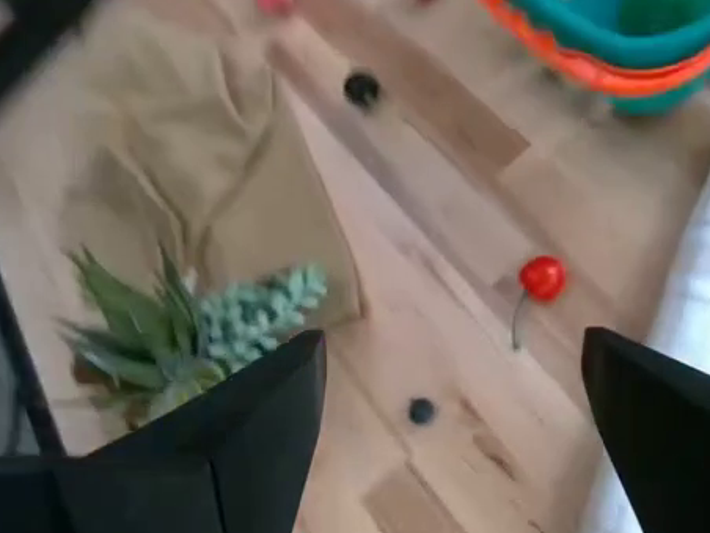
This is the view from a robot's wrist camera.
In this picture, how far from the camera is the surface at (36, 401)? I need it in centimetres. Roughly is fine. approximately 44 cm
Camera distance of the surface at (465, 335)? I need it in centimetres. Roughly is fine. approximately 30 cm
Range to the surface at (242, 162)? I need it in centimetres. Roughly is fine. approximately 39 cm
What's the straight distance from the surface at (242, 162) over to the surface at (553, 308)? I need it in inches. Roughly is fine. approximately 10 in
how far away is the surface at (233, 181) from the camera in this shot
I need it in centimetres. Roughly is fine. approximately 39 cm
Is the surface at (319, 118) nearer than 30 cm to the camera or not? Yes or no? no
